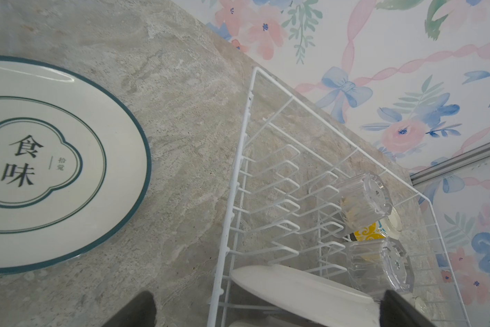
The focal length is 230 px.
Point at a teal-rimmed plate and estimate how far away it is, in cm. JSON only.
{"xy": [32, 208], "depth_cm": 19.2}
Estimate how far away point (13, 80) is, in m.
0.218
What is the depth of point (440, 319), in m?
0.555
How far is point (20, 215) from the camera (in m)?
0.187
